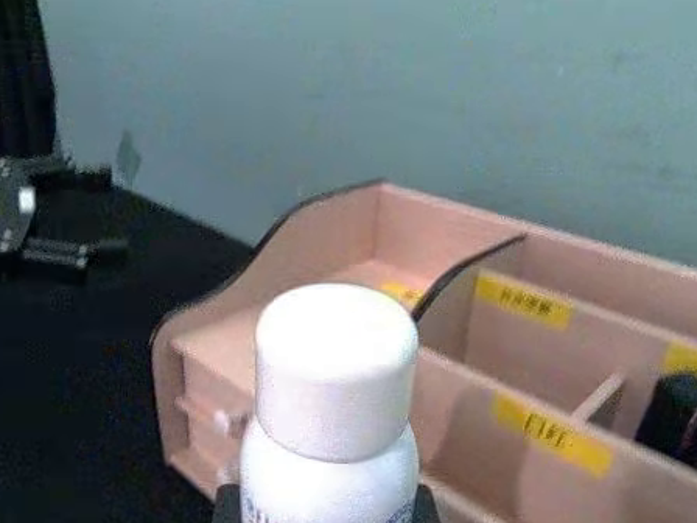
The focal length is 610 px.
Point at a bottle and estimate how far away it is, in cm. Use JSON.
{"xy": [330, 410], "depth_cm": 11.3}
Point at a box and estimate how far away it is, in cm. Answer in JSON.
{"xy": [548, 509], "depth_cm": 25.8}
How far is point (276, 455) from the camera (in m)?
0.124
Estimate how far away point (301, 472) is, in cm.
12.1
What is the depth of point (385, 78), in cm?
48.5
